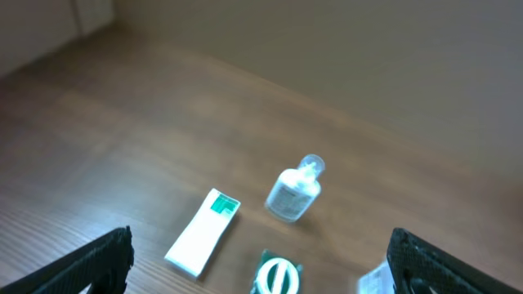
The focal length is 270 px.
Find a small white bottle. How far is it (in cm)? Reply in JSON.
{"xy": [297, 189], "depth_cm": 38.2}
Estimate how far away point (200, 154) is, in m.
0.487
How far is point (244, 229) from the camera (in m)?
0.419
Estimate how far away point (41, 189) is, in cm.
37.9
